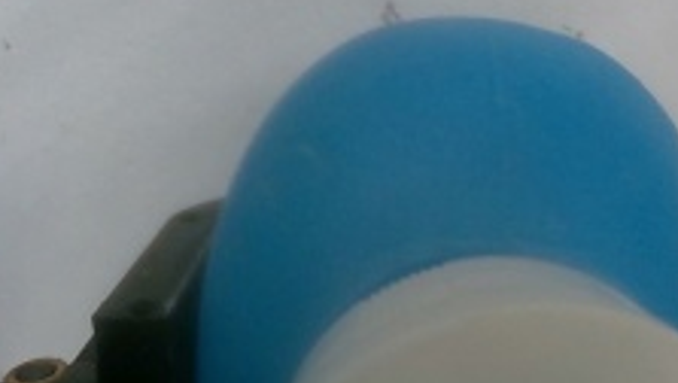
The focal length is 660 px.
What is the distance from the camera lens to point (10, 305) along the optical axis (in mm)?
231

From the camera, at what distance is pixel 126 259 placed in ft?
0.748

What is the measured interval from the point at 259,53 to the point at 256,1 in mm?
16

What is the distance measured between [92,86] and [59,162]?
0.028 m

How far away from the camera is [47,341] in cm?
23.2

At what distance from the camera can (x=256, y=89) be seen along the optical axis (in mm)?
219

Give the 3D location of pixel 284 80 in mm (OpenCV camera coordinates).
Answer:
(-18, -36, 219)

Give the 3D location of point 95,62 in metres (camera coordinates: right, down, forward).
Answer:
(-0.079, -0.042, 0.219)

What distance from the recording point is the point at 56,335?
23.2cm

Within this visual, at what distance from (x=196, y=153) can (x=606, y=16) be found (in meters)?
0.141

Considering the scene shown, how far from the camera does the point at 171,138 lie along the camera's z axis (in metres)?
0.222

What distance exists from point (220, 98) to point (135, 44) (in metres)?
0.032

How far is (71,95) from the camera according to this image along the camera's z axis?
0.725 feet

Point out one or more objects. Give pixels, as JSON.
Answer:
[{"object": "rounded blue bottle", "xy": [445, 180]}]

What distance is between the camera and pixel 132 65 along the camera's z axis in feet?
0.719
